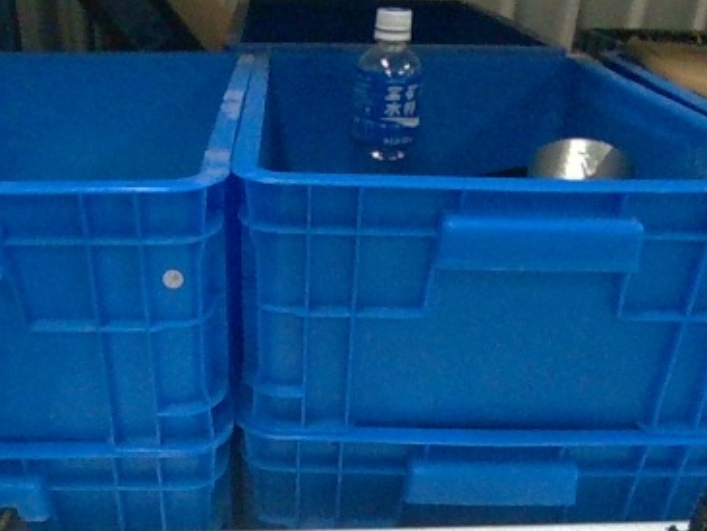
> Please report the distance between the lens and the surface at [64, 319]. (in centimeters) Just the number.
39.1
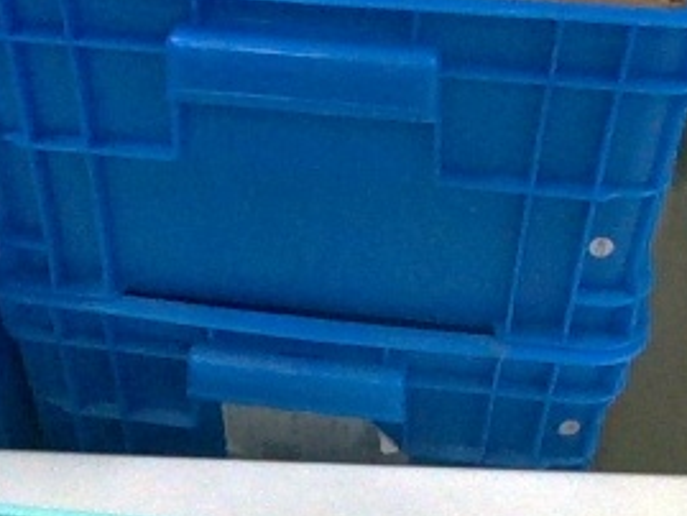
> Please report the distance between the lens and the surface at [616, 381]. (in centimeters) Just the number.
47.4
